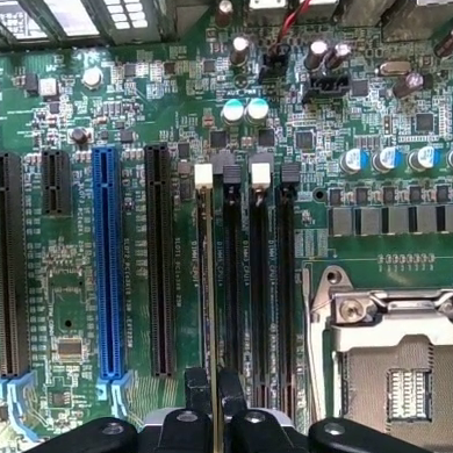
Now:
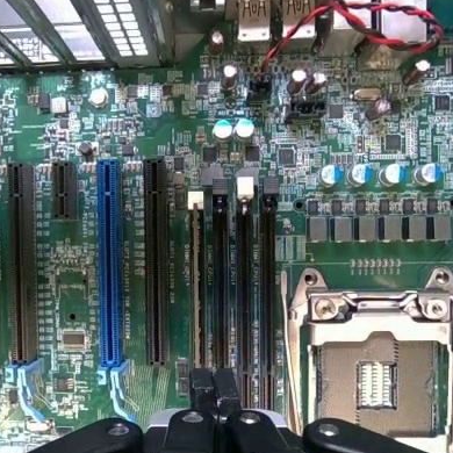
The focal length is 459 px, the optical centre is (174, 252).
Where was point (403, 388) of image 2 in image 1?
[439, 397]
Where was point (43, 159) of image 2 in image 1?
[32, 148]
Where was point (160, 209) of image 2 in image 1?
[164, 202]
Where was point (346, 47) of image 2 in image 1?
[371, 14]
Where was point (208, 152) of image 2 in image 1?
[216, 137]
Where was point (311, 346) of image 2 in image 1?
[336, 353]
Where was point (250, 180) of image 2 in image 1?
[266, 167]
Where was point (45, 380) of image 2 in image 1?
[39, 394]
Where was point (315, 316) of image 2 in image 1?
[340, 319]
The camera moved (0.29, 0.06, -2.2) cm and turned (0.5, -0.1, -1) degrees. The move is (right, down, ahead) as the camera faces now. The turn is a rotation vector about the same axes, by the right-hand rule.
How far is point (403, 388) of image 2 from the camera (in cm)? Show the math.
Match in image 1: (439, 397)
Lens distortion: small
Without the rotation = (439, 397) rotated by (-0.5, 0.1, 1) degrees = (438, 406)
Parallax in x = 438 - 403 = 35 px
Pixels from centre = 438 - 174 = 264 px
Depth = (focal length * move right - pixels from centre * move ahead) / parallax = (459 * 0.29 - 264 * (-2.2)) / 35 = (133.11 - (-580.8)) / 35 = 713.91 / 35 = 20.4 cm
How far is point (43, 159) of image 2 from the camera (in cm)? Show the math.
Match in image 1: (32, 148)
Lens distortion: small
Without the rotation = (32, 148) rotated by (-0.5, 0.1, 1) degrees = (35, 150)
Parallax in y = 150 - 159 = -9 px, too small to triangulate
Depth: about 21.0 cm
